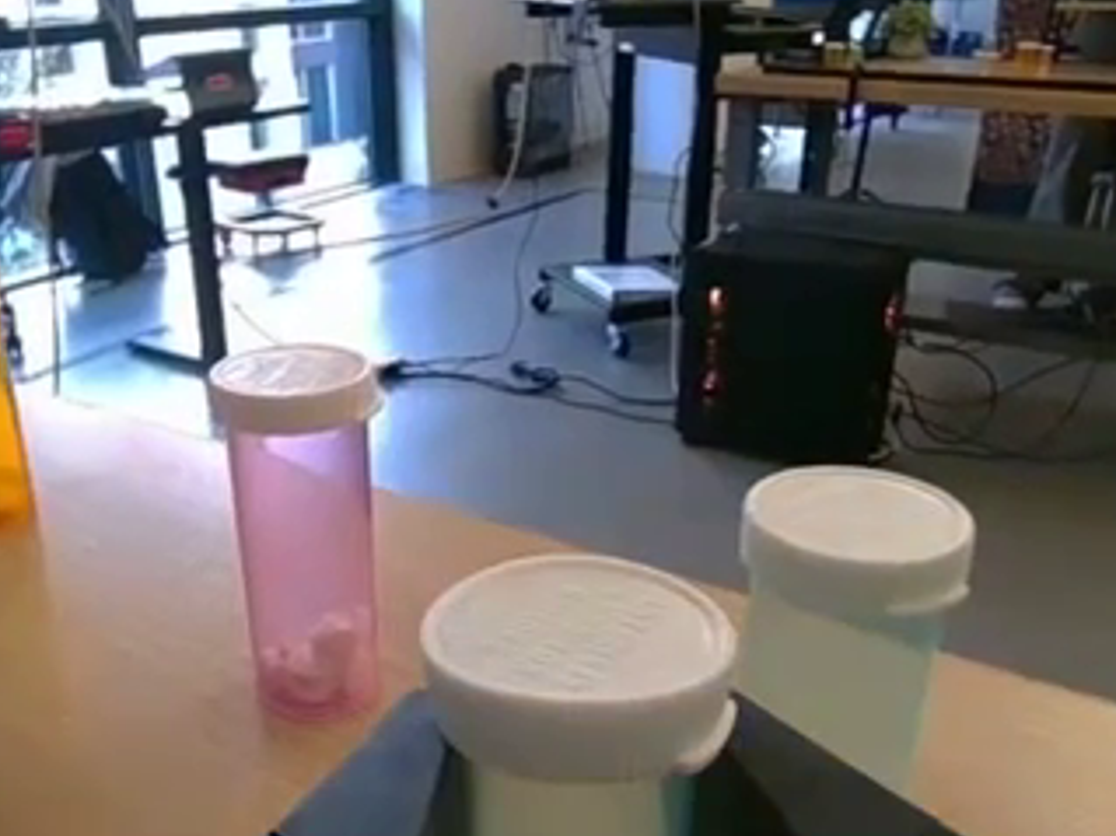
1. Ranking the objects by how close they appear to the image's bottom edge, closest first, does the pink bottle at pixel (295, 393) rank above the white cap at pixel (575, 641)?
no
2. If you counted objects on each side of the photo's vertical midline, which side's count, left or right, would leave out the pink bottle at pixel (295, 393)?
right
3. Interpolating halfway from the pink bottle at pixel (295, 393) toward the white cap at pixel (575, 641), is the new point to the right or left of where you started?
right
